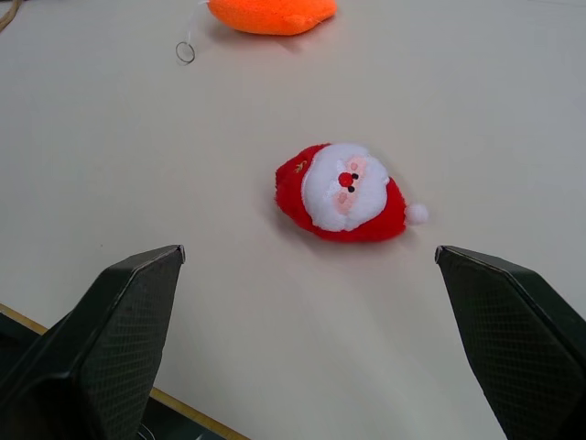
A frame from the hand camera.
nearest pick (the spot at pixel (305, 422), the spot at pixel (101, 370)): The spot at pixel (101, 370).
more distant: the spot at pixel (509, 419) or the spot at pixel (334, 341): The spot at pixel (334, 341).
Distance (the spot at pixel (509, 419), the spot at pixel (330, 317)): 5.6 inches.
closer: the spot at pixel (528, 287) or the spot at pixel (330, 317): The spot at pixel (528, 287).
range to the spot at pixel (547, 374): 2.4 inches.
